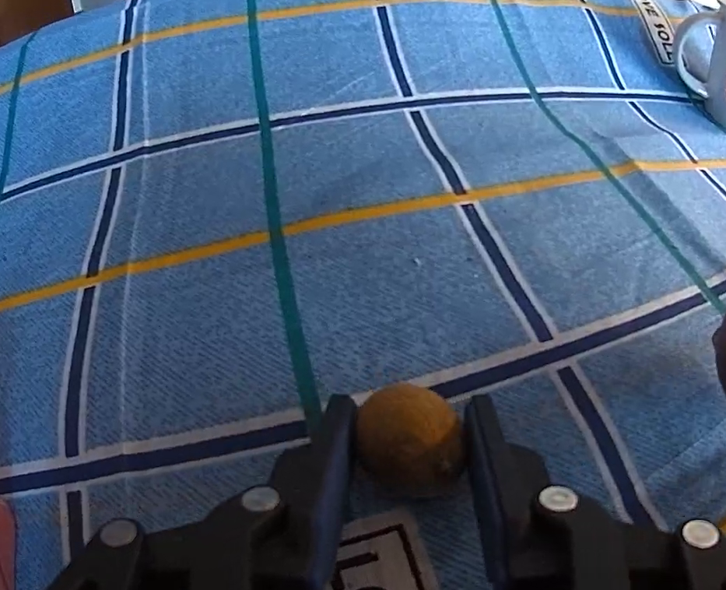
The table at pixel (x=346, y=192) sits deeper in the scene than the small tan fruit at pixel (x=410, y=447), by 9.3 centimetres.
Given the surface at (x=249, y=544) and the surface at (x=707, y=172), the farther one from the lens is the surface at (x=707, y=172).
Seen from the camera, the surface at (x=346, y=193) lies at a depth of 19.3 centimetres.
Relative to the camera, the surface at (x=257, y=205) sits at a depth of 19.0 centimetres.
